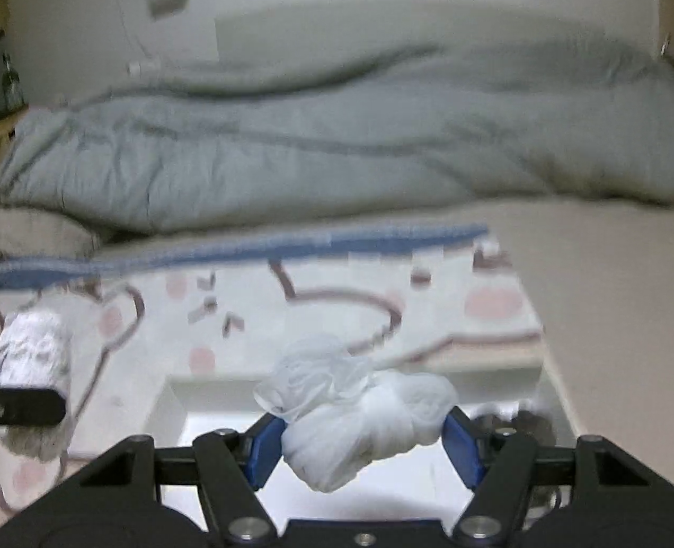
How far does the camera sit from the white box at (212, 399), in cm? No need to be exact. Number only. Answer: 31
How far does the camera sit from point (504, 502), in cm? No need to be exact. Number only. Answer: 6
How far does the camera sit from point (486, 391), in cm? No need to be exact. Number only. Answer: 29
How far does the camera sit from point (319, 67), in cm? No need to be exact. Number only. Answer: 84
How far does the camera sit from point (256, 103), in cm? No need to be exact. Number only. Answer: 79
